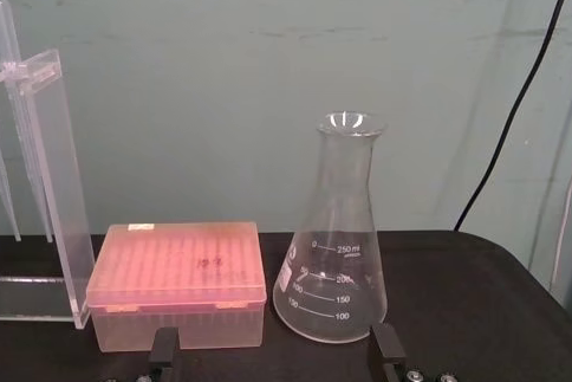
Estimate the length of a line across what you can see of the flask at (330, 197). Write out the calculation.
Real size ~ 16.0 cm
Endpoints: (330, 114), (330, 343)
Size in pixels = 343 - 114 = 229 px
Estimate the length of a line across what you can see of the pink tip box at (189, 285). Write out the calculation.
Real size ~ 11.7 cm
Endpoints: (87, 289), (264, 283)
Size in pixels = sqrt((264 - 87)**2 + (289 - 283)**2) = 177 px
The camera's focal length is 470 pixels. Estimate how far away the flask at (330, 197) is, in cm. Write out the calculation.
Distance from the camera = focal length * real size / size in pixels = 470 * 16.0 / 229 = 32.8 cm
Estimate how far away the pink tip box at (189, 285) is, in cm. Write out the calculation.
Distance from the camera = focal length * real size / size in pixels = 470 * 11.7 / 177 = 31.1 cm
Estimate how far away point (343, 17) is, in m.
0.64
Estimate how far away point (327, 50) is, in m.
0.67
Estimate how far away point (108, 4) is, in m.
0.62
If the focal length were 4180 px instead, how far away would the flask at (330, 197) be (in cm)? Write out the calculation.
Distance from the camera = focal length * real size / size in pixels = 4180 * 16.0 / 229 = 292.1 cm
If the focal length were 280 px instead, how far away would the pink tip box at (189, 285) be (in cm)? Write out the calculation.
Distance from the camera = focal length * real size / size in pixels = 280 * 11.7 / 177 = 18.5 cm
